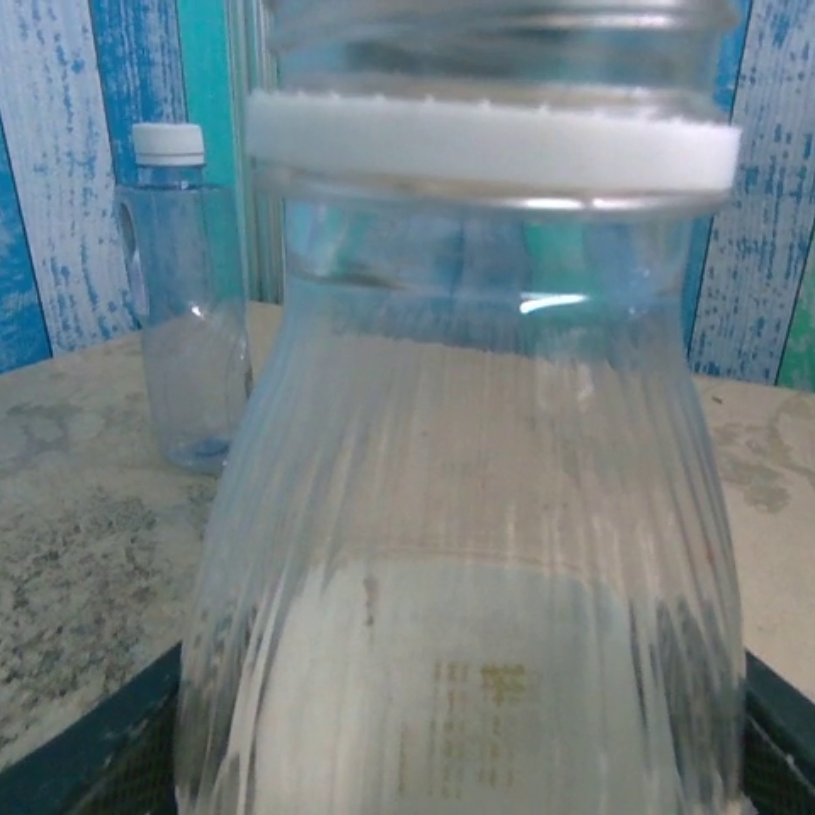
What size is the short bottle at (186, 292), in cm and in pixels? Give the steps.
Real span ≈ 18.0 cm
Edges: (166, 124), (209, 471)
Apparent span = sqrt((209 - 166)^2 + (471 - 124)^2) = 350 px
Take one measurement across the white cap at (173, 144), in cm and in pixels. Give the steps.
Real span ≈ 3.1 cm
Edges: (133, 144), (202, 144)
Apparent span = 202 - 133 = 69 px
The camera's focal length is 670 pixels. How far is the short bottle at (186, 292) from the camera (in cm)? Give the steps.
Depth = focal length * real span / apparent span = 670 * 18.0 / 350 = 34.5 cm
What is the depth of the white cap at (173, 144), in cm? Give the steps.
Depth = focal length * real span / apparent span = 670 * 3.1 / 69 = 30.1 cm
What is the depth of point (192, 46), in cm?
63.3
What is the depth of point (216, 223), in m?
0.33
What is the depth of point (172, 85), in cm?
62.2
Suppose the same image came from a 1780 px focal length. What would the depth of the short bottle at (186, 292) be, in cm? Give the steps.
Depth = focal length * real span / apparent span = 1780 * 18.0 / 350 = 91.5 cm
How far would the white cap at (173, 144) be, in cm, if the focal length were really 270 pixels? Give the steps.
Depth = focal length * real span / apparent span = 270 * 3.1 / 69 = 12.1 cm
